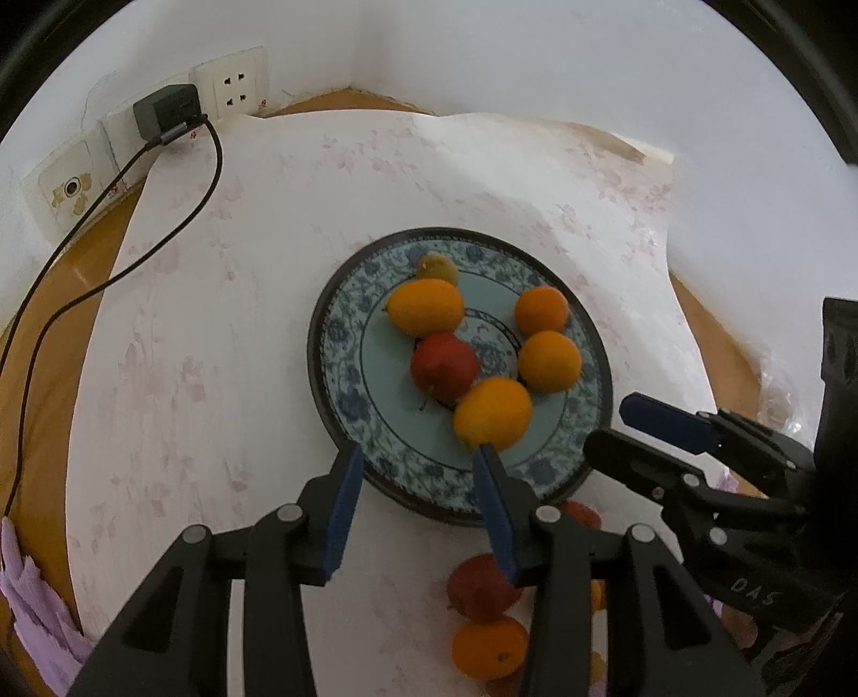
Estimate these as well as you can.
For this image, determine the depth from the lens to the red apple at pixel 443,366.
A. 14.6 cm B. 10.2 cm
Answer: A.
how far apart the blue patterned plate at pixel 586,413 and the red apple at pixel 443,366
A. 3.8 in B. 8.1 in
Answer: A.
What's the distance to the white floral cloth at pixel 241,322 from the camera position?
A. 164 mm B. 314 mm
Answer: A.
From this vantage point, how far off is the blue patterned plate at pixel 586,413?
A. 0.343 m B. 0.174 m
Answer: B.
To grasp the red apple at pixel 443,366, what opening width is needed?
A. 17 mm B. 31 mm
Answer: B.
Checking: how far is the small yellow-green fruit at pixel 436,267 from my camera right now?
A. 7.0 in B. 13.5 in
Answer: A.
